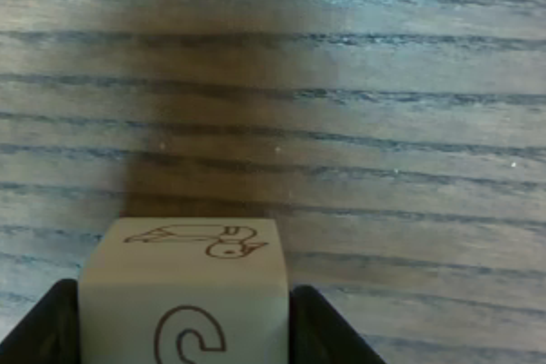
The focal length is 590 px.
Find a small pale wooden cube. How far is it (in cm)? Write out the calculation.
Location: (183, 294)
Endpoints: (80, 323), (288, 323)
Span in the image = 288 − 80 = 208 px
Actual span ≈ 2.8 cm
Distance from the camera = focal length × actual span ÷ span in the image = 590 × 2.8 ÷ 208 = 7.9 cm
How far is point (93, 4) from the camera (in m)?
0.111
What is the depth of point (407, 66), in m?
0.108
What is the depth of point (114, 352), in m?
0.080
